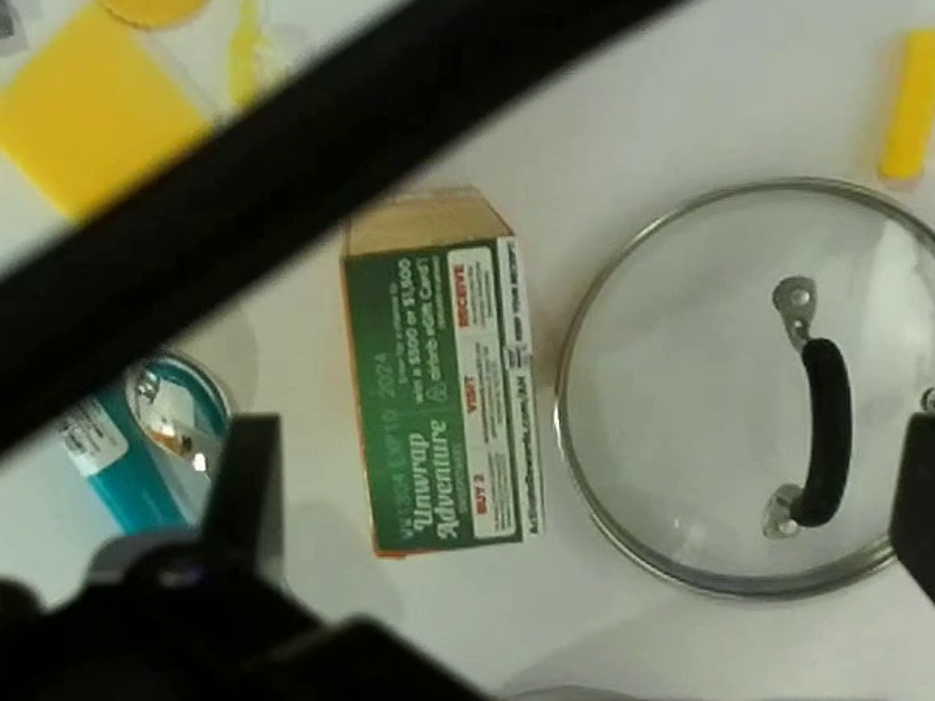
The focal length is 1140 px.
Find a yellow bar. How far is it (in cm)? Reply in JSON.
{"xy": [917, 100], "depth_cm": 41.2}
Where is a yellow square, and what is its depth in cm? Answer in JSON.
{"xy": [97, 111], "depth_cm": 41.9}
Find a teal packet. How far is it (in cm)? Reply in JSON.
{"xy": [132, 490], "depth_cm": 42.9}
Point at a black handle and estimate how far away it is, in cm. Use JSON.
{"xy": [825, 432], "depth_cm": 37.9}
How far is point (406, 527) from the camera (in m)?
0.332
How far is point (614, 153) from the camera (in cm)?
42.6
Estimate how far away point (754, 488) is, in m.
0.455
